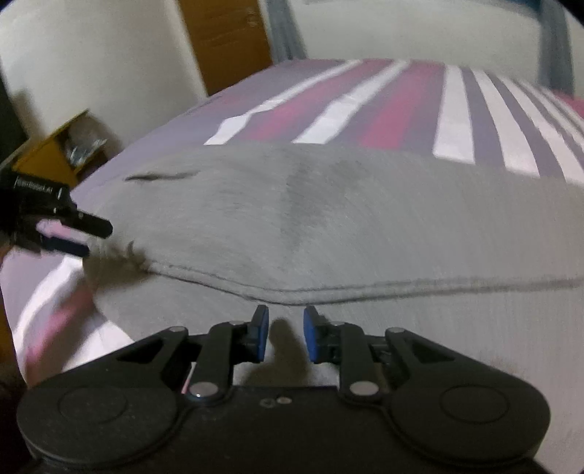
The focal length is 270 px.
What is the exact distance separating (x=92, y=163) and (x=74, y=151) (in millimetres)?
282

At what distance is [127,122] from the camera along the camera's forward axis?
6.016ft

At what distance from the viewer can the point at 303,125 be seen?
19.39 inches

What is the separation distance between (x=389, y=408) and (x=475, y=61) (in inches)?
77.27

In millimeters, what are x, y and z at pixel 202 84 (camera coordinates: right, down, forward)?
(-834, -1640, 2236)

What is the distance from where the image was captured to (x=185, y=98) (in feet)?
7.328

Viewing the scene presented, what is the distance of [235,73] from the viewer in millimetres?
2001

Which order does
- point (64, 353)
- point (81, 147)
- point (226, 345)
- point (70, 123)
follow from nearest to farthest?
point (226, 345)
point (64, 353)
point (70, 123)
point (81, 147)

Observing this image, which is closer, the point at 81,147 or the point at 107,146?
the point at 81,147

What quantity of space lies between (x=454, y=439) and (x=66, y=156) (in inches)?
77.23

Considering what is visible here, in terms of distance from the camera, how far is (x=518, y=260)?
16.4 centimetres

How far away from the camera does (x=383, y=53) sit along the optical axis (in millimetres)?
1370

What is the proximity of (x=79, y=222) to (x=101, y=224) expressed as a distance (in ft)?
0.077

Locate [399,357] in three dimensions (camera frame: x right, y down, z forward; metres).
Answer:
(0.034, 0.032, 0.072)

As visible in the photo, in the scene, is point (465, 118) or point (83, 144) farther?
point (83, 144)

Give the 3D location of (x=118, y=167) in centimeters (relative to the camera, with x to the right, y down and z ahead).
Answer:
(-42.1, -20.9, 56.8)

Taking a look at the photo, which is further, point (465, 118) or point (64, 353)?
point (465, 118)

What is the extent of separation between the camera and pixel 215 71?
6.783ft

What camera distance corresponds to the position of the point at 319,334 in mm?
103

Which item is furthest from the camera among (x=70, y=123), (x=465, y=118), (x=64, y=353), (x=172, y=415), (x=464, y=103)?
(x=70, y=123)

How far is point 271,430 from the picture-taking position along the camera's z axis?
0.045 metres

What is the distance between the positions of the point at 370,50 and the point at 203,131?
1.529 m

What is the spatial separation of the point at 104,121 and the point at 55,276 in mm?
2078
